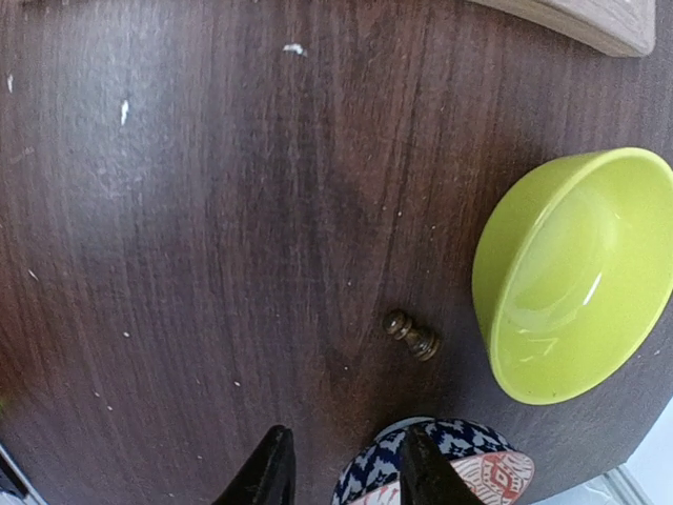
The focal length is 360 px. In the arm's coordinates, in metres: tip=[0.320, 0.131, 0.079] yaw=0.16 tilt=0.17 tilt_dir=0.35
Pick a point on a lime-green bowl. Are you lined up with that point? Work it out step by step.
Lime-green bowl: at (573, 275)
Spot straight below the gripper: (319, 315)
Offset right in the image ≈ 0.126 m
Offset up in the image ≈ 0.013 m
Image right, in the arm's axes = (cos(yaw), sin(yaw)) = (cos(0.16), sin(0.16)) = (0.987, 0.159)
Image up, in the arm's axes = (-sin(yaw), cos(yaw)) = (-0.159, 0.987)
Move = offset right * image right + offset up * image up = 0.126 * (0.987, 0.159) + 0.013 * (-0.159, 0.987) = (0.122, 0.033) m
Goal = tip + move = (0.320, 0.131) + (0.122, 0.033) = (0.442, 0.164) m
Length of the move = sqrt(0.122^2 + 0.033^2) = 0.126 m
Lined up (within 0.02 m)? 0.126 >= 0.02, so no
